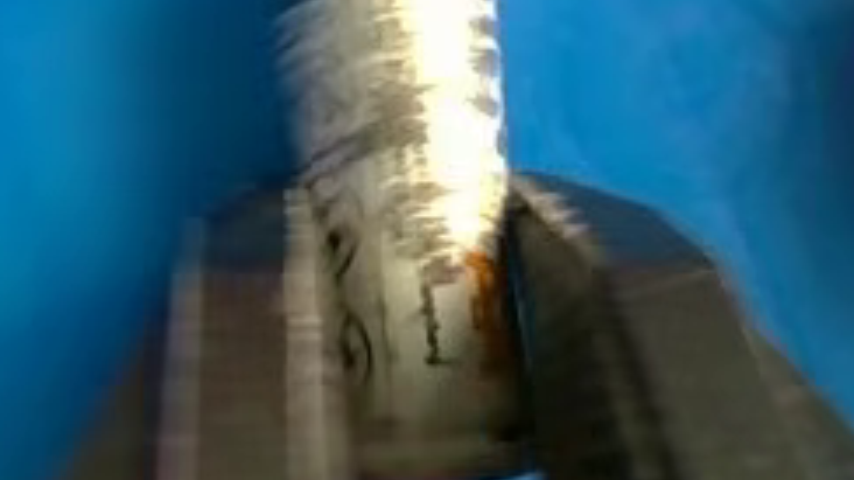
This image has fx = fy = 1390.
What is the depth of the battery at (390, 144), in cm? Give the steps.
Physical span ≈ 1.4 cm
Edges: (298, 150), (501, 138)
Span in pixels = √((501 - 298)² + (150 - 138)²) = 203 px
Depth = focal length · physical span / span in pixels = 1390 · 1.4 / 203 = 9.6 cm
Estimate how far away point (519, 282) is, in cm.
9.3
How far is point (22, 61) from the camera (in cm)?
10.7
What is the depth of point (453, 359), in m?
0.091
